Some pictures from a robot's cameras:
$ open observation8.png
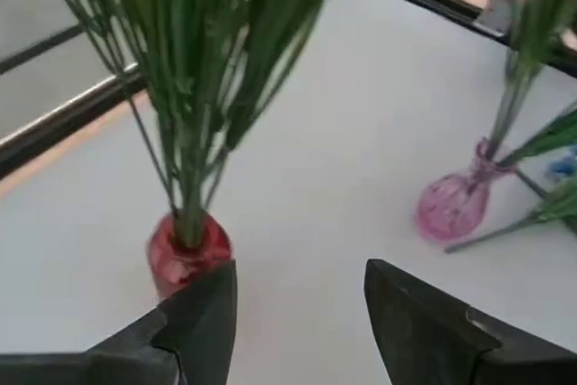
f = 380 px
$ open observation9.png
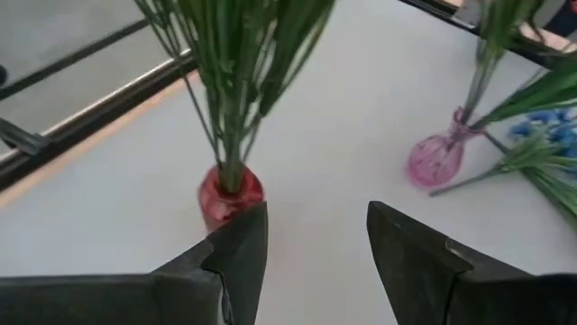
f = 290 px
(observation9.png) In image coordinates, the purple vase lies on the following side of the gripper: right.
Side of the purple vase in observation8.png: right.
